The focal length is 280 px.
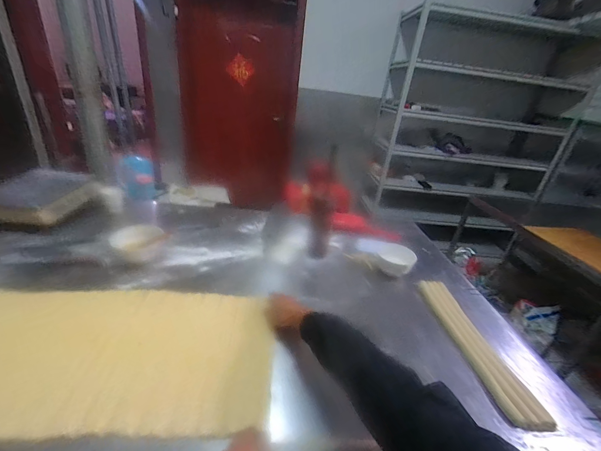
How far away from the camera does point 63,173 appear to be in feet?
4.116

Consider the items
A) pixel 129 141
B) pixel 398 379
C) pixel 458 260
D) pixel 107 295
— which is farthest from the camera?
pixel 458 260

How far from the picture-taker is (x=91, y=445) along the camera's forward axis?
46.3 centimetres

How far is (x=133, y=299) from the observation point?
753 mm

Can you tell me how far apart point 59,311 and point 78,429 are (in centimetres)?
34.5

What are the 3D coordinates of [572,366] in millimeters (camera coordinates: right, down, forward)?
(1291, 670, 1325)

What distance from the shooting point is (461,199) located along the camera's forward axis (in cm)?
251.1

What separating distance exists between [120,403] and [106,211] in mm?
879

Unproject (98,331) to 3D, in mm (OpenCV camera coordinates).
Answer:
(-466, 245, 646)

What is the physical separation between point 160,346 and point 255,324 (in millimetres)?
217

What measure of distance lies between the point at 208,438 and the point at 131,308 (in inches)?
15.35

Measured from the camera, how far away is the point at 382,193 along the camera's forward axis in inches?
110.84

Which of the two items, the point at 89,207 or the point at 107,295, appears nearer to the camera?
the point at 107,295

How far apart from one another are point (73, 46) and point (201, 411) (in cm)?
143.5

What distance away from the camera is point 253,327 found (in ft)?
2.277

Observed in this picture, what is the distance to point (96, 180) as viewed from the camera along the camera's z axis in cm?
125.2

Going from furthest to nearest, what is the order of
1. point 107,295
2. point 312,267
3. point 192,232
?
1. point 192,232
2. point 312,267
3. point 107,295

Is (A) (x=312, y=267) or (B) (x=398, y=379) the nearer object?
(B) (x=398, y=379)

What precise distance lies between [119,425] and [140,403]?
4.2cm

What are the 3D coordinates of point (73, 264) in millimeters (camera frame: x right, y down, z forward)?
(-726, 124, 898)

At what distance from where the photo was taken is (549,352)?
138.6 centimetres

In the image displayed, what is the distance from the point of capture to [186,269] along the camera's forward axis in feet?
2.990

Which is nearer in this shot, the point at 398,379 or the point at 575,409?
the point at 398,379
